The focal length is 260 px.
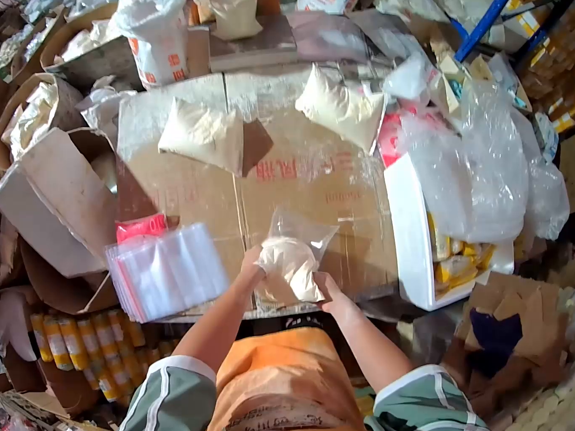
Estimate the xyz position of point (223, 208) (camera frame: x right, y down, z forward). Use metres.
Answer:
(-0.202, -0.022, 0.810)

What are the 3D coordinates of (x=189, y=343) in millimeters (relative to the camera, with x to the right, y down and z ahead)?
(-145, 200, 345)

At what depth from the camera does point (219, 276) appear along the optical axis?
0.76 meters

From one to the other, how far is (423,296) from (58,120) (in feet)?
5.50

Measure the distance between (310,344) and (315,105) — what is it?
73.0cm

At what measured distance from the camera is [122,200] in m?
0.78

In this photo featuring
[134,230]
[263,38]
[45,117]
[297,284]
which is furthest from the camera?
[45,117]

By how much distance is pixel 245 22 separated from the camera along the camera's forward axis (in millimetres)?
735

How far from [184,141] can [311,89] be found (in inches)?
18.13

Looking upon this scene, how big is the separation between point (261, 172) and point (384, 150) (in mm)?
439

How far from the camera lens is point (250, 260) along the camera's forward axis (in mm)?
566

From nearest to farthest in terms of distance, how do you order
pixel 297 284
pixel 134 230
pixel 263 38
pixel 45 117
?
pixel 297 284 < pixel 134 230 < pixel 263 38 < pixel 45 117

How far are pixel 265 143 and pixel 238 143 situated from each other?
97mm

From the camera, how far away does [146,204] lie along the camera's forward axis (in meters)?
0.80

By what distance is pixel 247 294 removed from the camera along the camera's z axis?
0.47m

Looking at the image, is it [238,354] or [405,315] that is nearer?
[238,354]

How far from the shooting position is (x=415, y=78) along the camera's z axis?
0.73 meters

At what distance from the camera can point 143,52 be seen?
2.346ft

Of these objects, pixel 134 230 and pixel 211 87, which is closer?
pixel 134 230

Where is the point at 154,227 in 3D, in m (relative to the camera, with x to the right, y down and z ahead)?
(-0.419, 0.040, 0.747)

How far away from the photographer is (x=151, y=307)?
0.73m

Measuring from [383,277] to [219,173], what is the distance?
642 millimetres

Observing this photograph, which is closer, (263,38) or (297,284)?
(297,284)
